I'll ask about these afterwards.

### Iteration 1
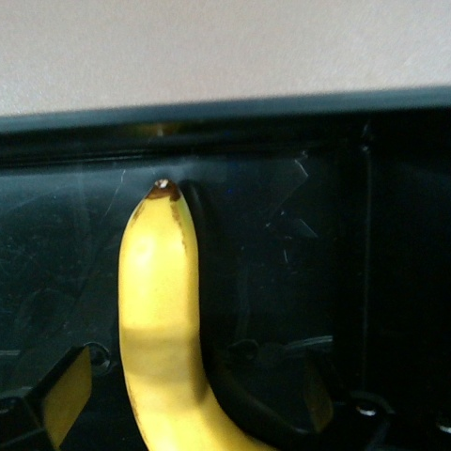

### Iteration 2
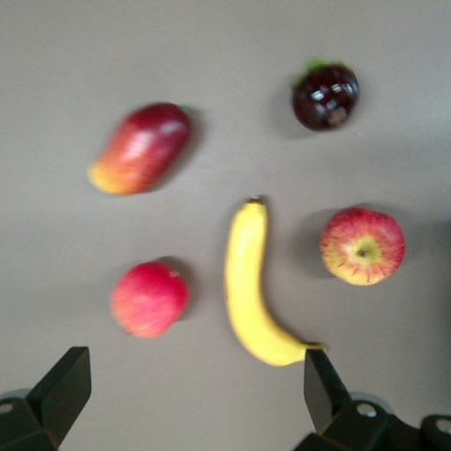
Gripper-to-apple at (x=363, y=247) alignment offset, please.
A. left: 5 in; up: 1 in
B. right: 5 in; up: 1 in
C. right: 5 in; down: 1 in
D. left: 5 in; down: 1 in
B
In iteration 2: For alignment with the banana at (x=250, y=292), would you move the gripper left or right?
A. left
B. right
B
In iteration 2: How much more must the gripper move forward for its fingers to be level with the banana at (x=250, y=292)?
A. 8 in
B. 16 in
A
